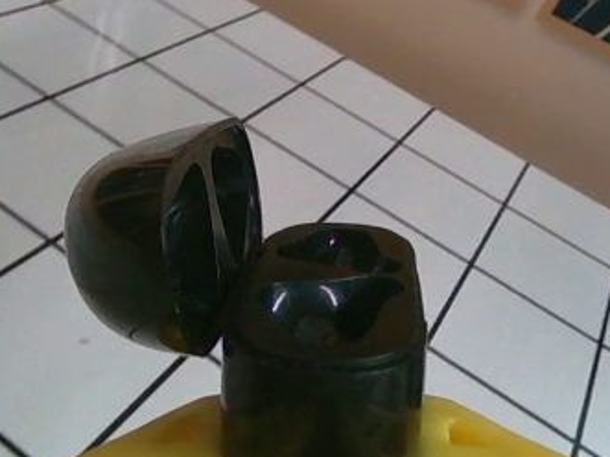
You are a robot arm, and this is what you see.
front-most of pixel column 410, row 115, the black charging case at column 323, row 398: The black charging case at column 323, row 398
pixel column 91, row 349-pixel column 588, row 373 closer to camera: Pixel column 91, row 349
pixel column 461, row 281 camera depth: 50 centimetres
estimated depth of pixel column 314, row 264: 8 centimetres
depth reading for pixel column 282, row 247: 9 centimetres
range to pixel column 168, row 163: 7 centimetres
